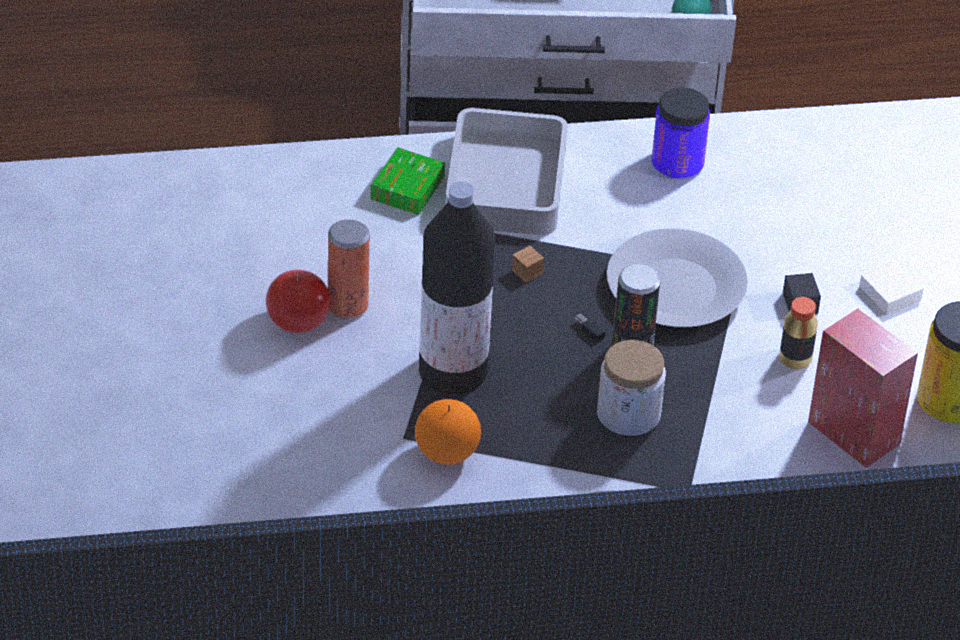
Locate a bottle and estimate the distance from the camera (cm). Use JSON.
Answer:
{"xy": [456, 295], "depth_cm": 381.7}

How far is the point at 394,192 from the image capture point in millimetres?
4164

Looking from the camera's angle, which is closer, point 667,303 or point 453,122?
point 667,303

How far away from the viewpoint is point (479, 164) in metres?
4.25

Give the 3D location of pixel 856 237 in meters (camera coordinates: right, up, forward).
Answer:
(0.503, 0.110, 4.176)

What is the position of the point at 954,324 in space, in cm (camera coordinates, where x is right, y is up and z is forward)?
(58.7, -0.6, 386.7)

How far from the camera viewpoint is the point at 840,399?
3855 millimetres

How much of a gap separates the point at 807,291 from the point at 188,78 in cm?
181.4

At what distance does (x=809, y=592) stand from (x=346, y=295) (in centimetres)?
76.5

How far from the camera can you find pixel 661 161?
4229 mm

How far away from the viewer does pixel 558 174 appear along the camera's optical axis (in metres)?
4.18

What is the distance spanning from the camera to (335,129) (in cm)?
546.9

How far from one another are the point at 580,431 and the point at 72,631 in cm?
76.1

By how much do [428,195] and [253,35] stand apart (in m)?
1.53

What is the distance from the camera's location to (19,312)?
401.8cm

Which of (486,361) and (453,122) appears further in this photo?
(453,122)

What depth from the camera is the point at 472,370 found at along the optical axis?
3.92 meters

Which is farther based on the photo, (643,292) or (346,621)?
(643,292)
